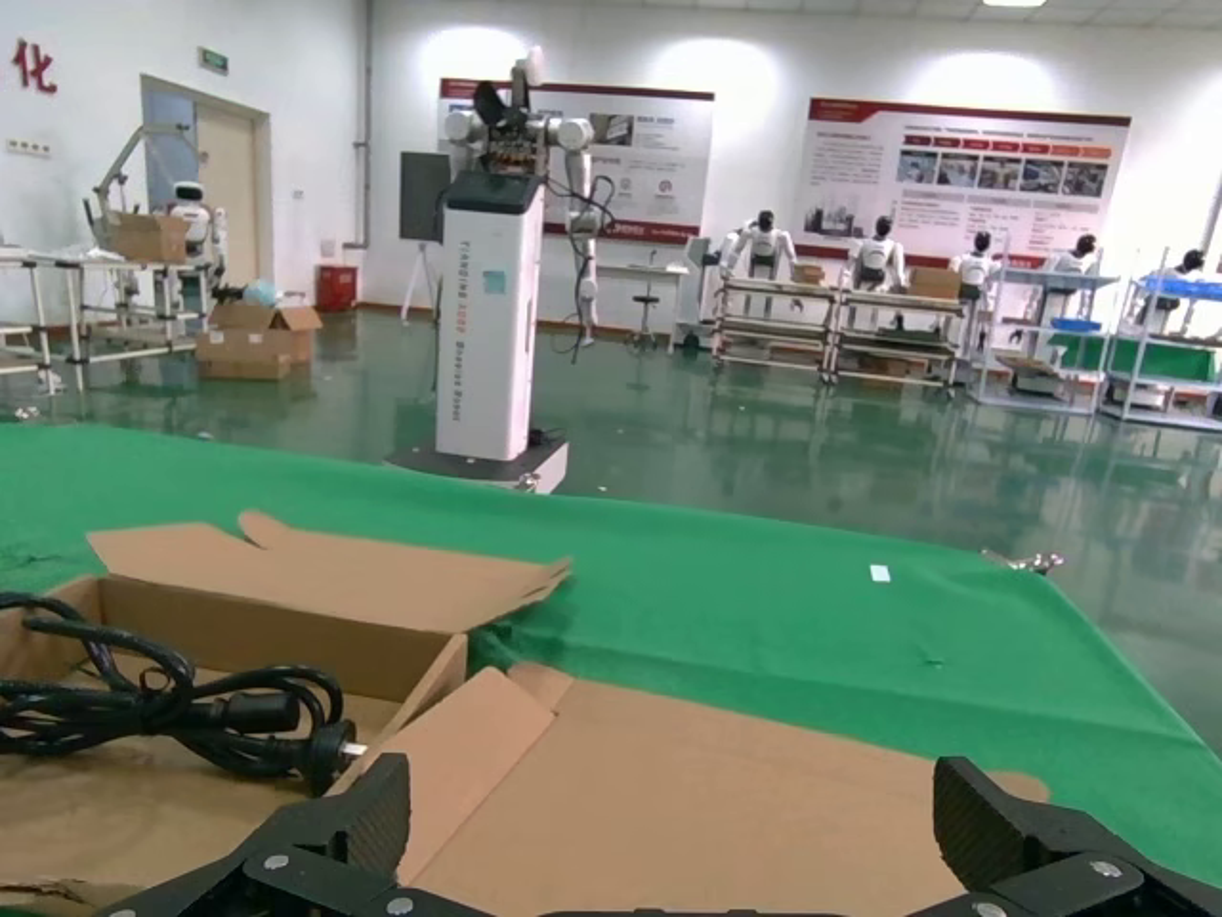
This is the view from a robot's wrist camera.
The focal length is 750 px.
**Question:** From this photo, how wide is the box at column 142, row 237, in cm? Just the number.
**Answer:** 28.7

